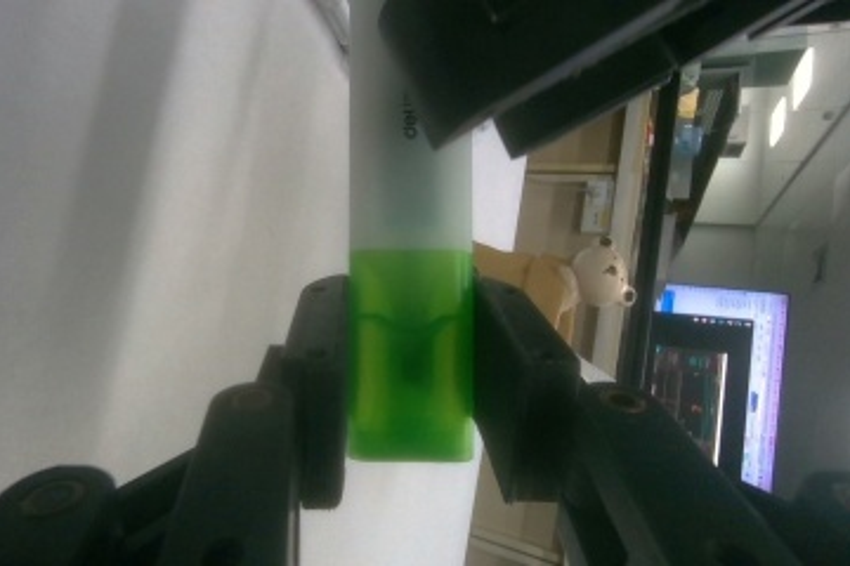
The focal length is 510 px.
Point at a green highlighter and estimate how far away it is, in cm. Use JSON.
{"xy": [409, 180], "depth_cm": 8.5}
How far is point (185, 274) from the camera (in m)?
0.136
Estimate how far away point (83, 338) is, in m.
0.113
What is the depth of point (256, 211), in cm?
15.7
